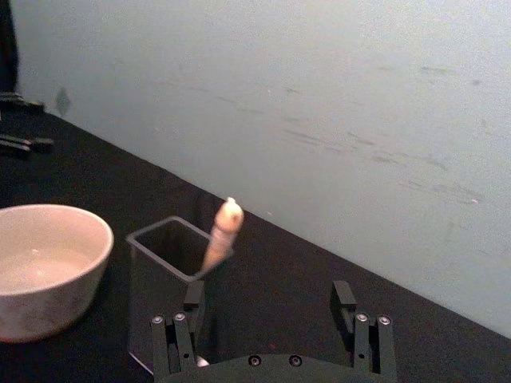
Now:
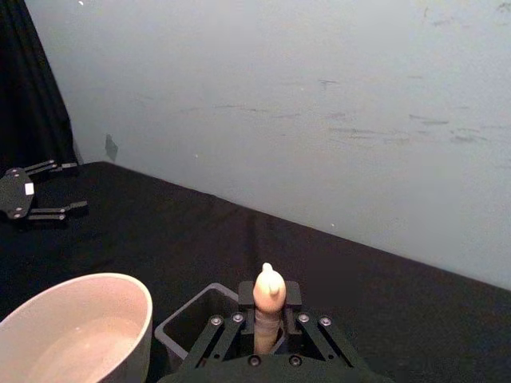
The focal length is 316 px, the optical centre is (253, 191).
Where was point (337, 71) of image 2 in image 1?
[300, 83]
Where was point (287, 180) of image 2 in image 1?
[238, 167]
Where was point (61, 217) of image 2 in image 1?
[26, 148]
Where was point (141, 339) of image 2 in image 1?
[101, 262]
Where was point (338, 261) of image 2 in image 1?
[269, 241]
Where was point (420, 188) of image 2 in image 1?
[344, 192]
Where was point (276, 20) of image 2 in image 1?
[260, 27]
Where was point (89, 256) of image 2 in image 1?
[32, 198]
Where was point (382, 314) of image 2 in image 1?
[297, 284]
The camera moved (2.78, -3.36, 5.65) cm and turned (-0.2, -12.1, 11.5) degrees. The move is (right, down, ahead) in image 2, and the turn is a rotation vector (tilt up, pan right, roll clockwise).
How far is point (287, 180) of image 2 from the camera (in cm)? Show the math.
Same point in image 1: (238, 167)
Lens distortion: small
With the camera's turn undone = (238, 167) rotated by (0.2, 12.1, -11.5) degrees = (300, 162)
Parallax in y = 162 − 180 = -18 px
Pixels from centre = 162 − 191 = -29 px
Depth = (focal length × move down − pixels from centre × move ahead) / parallax = (316 × (-3.36) − (-29) × 5.65) / (-18) = (-1061.76 − (-163.85)) / (-18) = -897.91 / (-18) = 49.9 cm
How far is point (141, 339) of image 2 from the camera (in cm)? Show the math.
Same point in image 1: (101, 262)
Lens distortion: small
With the camera's turn undone = (101, 262) rotated by (0.2, 12.1, -11.5) degrees = (192, 277)
Parallax in y = 277 − 339 = -62 px
Pixels from centre = 277 − 191 = 86 px
Depth = (focal length × move down − pixels from centre × move ahead) / parallax = (316 × (-3.36) − 86 × 5.65) / (-62) = (-1061.76 − 485.9) / (-62) = -1547.66 / (-62) = 25.0 cm
